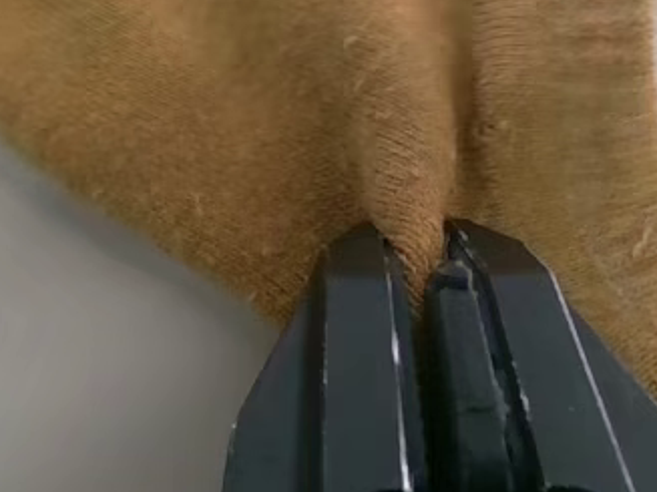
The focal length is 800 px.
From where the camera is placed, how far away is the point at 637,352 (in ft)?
0.296

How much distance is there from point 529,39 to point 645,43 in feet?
0.046

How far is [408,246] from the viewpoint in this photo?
0.085 m

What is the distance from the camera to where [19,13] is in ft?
0.355

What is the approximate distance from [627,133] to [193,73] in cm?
5.5

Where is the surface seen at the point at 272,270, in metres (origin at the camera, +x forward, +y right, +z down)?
(0.096, -0.007, 0.003)

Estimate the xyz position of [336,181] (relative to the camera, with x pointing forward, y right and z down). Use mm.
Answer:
(96, 1, -8)

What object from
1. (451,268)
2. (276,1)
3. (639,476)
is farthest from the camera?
(276,1)

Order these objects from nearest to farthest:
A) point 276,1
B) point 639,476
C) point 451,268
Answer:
point 639,476, point 451,268, point 276,1

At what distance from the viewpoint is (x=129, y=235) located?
0.117 metres

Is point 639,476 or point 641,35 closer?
point 639,476

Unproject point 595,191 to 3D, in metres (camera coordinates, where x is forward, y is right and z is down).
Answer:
(0.096, 0.032, -0.007)

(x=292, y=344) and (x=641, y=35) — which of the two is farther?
(x=641, y=35)

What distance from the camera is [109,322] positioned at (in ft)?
0.365

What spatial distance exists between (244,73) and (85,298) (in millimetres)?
39

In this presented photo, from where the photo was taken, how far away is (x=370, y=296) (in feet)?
0.239

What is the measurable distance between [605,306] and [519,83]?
2.9 cm

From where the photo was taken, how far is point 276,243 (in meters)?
0.096

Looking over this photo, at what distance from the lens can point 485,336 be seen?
7.0 centimetres

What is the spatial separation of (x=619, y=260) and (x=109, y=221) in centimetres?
7.1

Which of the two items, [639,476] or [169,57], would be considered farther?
[169,57]

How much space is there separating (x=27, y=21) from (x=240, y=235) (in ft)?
0.146

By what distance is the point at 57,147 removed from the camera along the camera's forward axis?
0.102 meters
